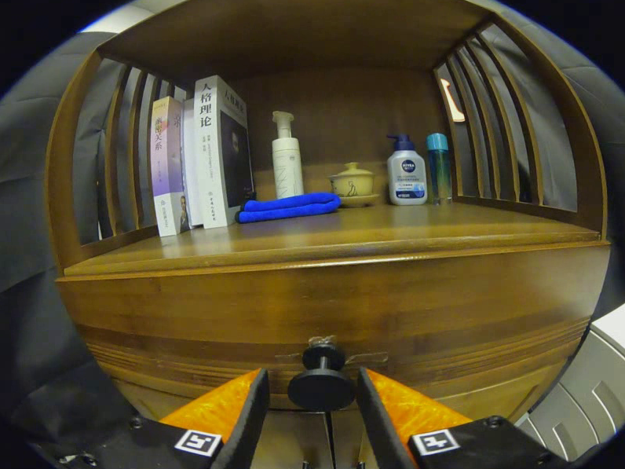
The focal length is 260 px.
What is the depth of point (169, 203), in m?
0.28
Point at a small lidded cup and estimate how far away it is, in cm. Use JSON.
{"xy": [352, 182], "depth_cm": 36.5}
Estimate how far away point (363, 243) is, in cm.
14.1
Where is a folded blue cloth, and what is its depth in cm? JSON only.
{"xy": [289, 207], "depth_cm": 31.8}
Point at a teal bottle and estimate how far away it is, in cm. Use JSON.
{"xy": [438, 166], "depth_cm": 35.5}
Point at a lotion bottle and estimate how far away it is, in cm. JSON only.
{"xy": [407, 174], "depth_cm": 36.0}
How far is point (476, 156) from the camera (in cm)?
32.6
